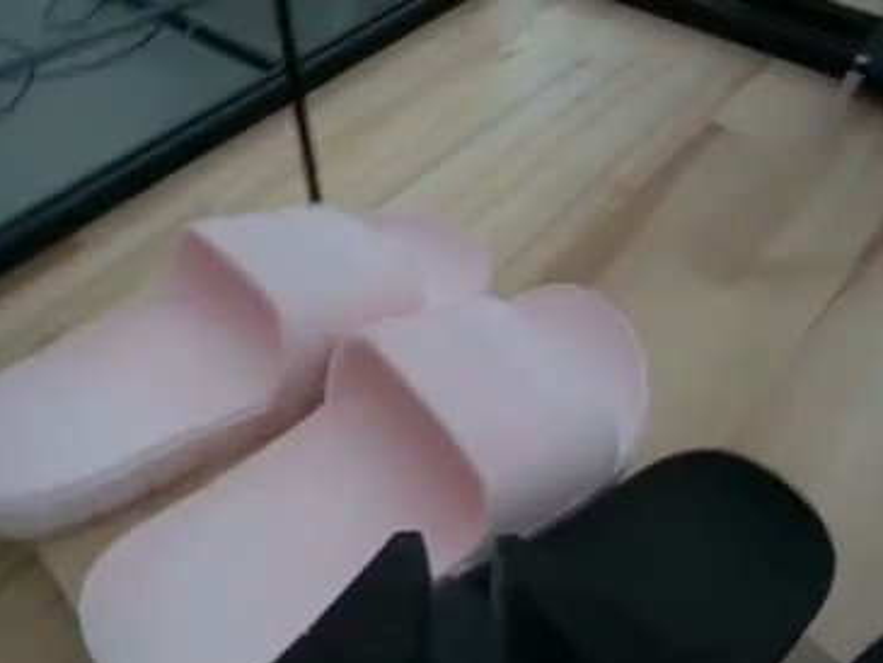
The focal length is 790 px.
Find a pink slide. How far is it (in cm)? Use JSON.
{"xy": [470, 434], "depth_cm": 27.7}
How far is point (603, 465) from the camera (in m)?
0.307
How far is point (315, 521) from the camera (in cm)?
27.5
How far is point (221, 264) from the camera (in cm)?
32.3
